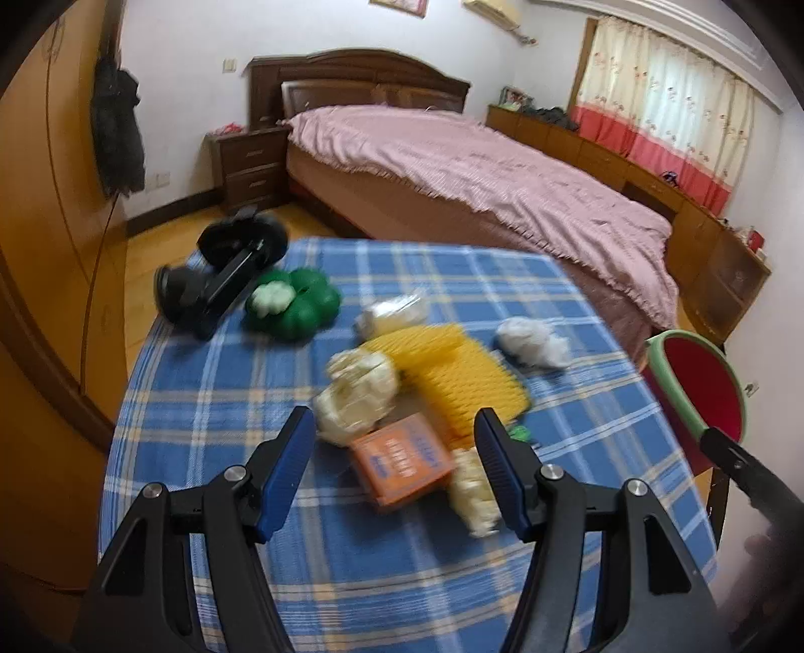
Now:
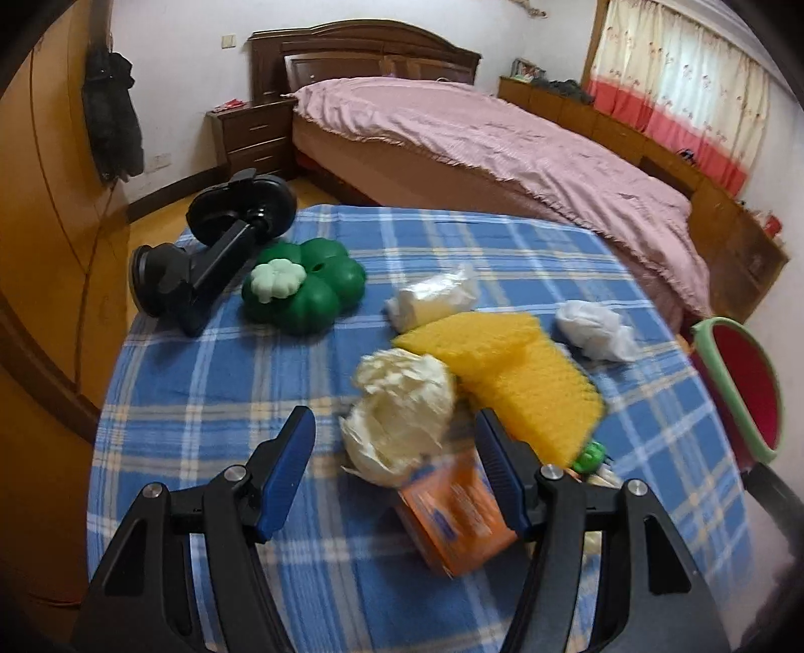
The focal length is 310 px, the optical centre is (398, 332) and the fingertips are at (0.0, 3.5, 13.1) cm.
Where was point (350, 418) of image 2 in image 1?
[321, 397]
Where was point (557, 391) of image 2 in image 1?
[483, 384]
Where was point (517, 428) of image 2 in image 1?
[442, 407]
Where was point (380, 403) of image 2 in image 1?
[342, 386]
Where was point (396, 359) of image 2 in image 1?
[356, 355]
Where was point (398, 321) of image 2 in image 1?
[364, 333]
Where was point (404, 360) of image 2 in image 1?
[361, 356]
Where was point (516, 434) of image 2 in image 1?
[442, 412]
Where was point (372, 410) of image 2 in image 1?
[337, 391]
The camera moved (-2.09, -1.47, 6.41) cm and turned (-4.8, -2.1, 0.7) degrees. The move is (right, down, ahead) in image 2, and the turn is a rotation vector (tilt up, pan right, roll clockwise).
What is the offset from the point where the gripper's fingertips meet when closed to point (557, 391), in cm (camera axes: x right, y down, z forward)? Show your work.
Match in image 1: (483, 384)
Lens distortion: too large to triangulate
Estimated depth ≈ 15.9 cm
Right of the camera ≈ 9.1 cm
Down from the camera ≈ 3.4 cm
Offset = (right, down, depth) − fingertips = (9.1, 3.4, 15.9) − (0.0, 3.5, 13.1) = (9.1, -0.1, 2.8) cm
Between the fingers? no
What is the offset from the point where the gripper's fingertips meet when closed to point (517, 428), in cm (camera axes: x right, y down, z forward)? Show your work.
Match in image 1: (442, 407)
Lens distortion: too large to triangulate
Estimated depth ≈ 14.3 cm
Right of the camera ≈ 6.0 cm
Down from the camera ≈ 4.8 cm
Offset = (right, down, depth) − fingertips = (6.0, 4.8, 14.3) − (0.0, 3.5, 13.1) = (6.0, 1.3, 1.2) cm
Between the fingers? no
